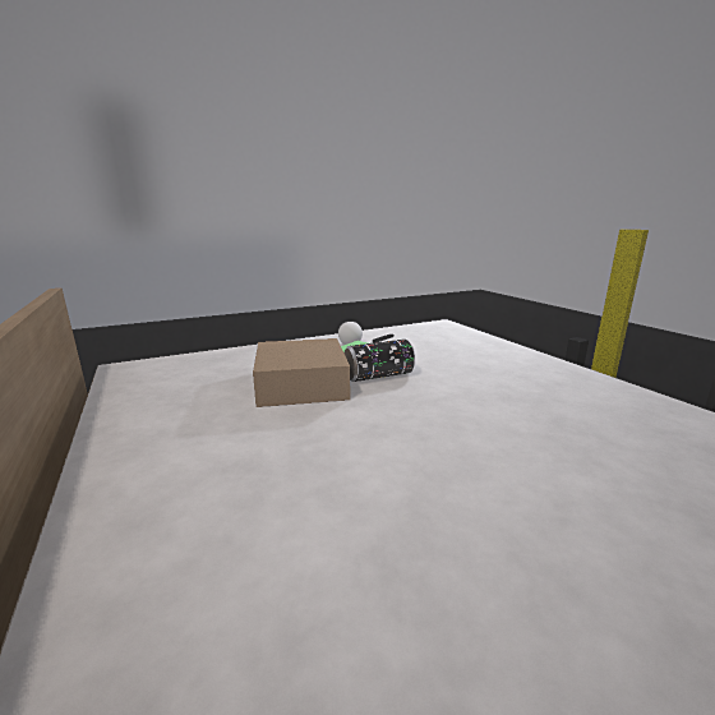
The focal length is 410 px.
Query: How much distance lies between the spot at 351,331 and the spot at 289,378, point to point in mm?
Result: 306
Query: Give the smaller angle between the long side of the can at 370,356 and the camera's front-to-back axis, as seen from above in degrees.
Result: 68
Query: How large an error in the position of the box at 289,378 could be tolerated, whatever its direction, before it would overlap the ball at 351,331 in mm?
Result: 117
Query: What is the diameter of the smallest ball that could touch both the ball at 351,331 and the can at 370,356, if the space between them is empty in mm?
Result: 139
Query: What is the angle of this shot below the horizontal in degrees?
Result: 19
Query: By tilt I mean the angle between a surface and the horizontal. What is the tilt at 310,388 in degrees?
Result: 90
